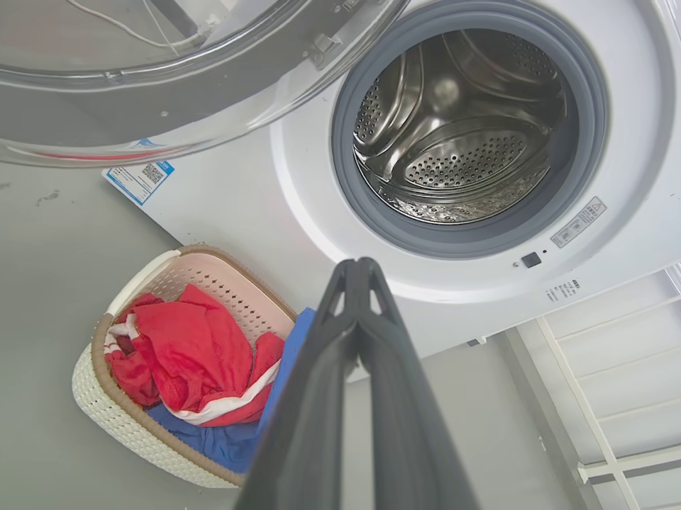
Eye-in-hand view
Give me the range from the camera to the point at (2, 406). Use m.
0.397 m
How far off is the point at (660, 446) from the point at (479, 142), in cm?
185.1 cm
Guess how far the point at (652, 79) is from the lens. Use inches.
13.2 in
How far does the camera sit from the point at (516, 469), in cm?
125.0 cm
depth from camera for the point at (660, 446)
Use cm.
150.2 cm
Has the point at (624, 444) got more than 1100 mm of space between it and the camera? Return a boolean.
true
